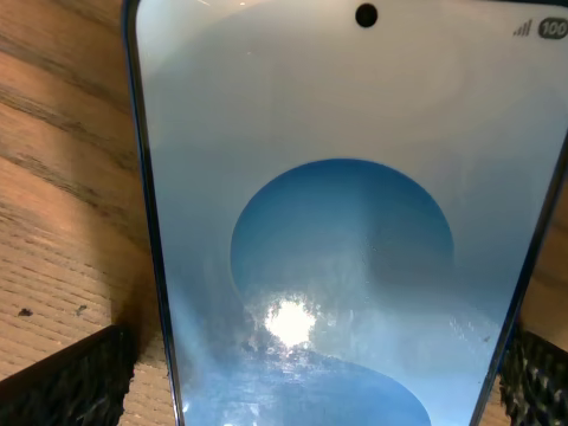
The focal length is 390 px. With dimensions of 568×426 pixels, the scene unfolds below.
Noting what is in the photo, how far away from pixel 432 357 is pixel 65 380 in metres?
0.075

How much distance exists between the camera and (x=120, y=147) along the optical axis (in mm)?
81

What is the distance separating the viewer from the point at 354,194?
7.1 centimetres

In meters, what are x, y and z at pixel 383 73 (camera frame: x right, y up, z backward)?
(0.017, 0.023, -0.062)

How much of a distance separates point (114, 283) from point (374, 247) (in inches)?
2.43

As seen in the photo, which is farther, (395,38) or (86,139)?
(86,139)

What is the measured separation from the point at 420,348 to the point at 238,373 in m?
0.043

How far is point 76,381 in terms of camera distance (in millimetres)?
78

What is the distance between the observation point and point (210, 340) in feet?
0.290

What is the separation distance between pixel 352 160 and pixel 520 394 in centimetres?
6.7

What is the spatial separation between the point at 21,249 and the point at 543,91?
0.112m

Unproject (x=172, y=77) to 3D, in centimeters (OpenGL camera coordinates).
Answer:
(-1.9, 2.3, -6.6)

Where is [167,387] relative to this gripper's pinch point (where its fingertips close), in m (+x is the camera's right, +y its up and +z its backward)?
(-0.040, -0.014, -0.012)

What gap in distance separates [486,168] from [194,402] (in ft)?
0.282

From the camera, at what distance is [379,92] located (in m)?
0.063

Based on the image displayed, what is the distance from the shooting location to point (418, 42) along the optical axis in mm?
59

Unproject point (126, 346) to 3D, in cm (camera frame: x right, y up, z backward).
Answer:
(-3.8, -3.2, -9.7)

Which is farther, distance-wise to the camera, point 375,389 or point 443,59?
point 375,389

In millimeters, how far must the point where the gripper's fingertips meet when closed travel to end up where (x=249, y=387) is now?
18

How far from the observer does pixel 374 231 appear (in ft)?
0.241

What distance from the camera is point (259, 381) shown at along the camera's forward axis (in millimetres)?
92

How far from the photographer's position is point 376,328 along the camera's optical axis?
82mm

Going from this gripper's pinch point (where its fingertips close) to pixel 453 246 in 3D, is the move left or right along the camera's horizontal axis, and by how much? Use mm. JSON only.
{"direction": "right", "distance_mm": 26}

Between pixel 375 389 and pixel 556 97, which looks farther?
pixel 375 389
